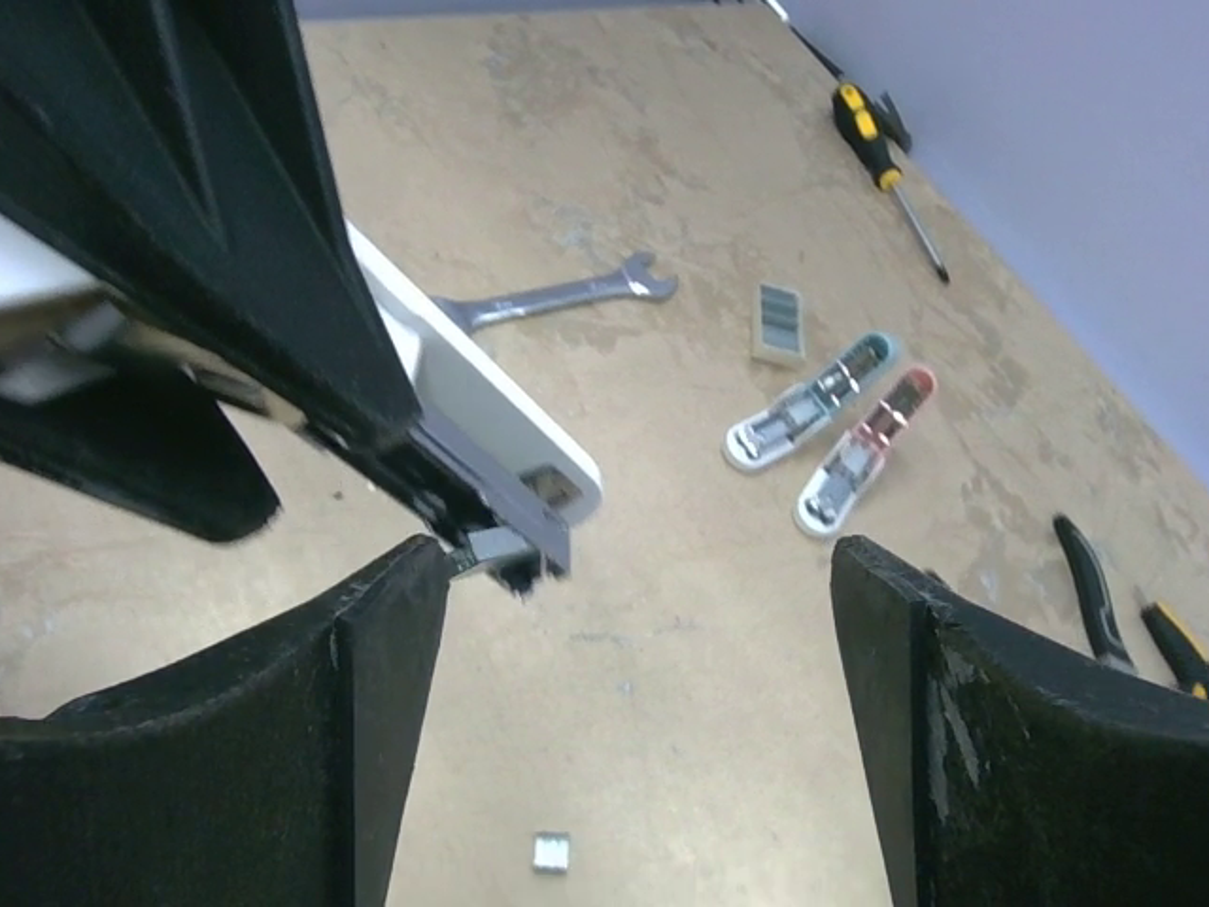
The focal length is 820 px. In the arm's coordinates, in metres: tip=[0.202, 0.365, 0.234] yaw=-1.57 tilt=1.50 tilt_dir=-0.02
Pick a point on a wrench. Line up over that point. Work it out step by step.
Wrench: pixel (624, 284)
Spot straight below the gripper: (471, 809)
Offset right in the picture ≈ 0.053 m
Offset up in the picture ≈ 0.303 m
Picture right, in the arm's axes = (cos(yaw), sin(yaw)) = (cos(-1.57), sin(-1.57)) = (0.001, -1.000)
Picture up, in the arm's axes = (-sin(yaw), cos(yaw)) = (1.000, 0.001)
Move = offset right × picture right + offset up × picture up = 0.053 × (0.001, -1.000) + 0.303 × (1.000, 0.001) = (0.303, -0.053) m
Target = tip + move = (0.202, 0.365) + (0.303, -0.053) = (0.505, 0.312) m
Distance to move = √(0.303² + (-0.053)²) = 0.308 m
Lined up before moving (within 0.02 m)? 0.308 ≥ 0.02, so no
